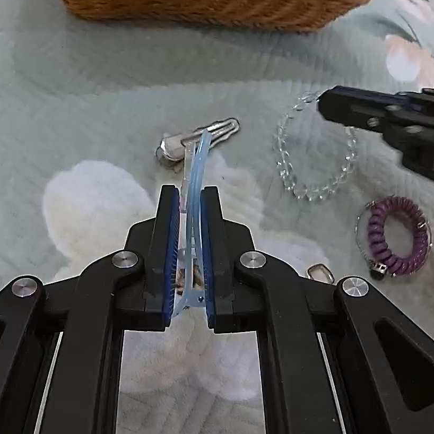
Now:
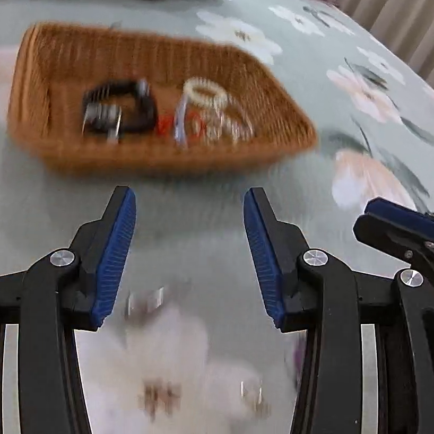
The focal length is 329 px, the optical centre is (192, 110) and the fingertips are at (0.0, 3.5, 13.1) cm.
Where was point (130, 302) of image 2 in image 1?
[163, 146]
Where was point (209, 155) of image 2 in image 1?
out of view
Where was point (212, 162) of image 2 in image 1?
out of view
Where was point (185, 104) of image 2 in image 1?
out of view
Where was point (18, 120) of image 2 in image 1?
out of view
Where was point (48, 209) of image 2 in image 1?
[69, 50]
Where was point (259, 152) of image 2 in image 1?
out of view
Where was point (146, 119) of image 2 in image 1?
out of view
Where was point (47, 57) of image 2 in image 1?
out of view
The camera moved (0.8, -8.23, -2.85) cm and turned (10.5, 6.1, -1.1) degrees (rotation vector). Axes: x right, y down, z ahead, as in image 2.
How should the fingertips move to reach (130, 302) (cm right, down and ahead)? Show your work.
Match in image 1: (163, 146)
Lens distortion: too large to triangulate
Estimated depth ≈ 19.4 cm
Right of the camera ≈ -4.3 cm
Down from the camera ≈ 13.2 cm
Offset = (right, down, depth) − fingertips = (-4.3, 13.2, 19.4) − (0.0, 3.5, 13.1) = (-4.3, 9.7, 6.3) cm
Between the fingers? no
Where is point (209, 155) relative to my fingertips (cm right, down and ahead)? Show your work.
Match in image 1: out of view, so can't triangulate
Estimated depth ≈ 24.8 cm
Right of the camera = (x − centre x) × depth / focal length = (209 − 192) × 24.8 / 329 = 1.3 cm
Down from the camera = (y − centre y) × depth / focal length = (155 − 110) × 24.8 / 329 = 3.4 cm
Offset = (right, down, depth) − fingertips = (1.3, 3.4, 24.8) − (0.0, 3.5, 13.1) = (1.3, -0.1, 11.7) cm
Between the fingers? no
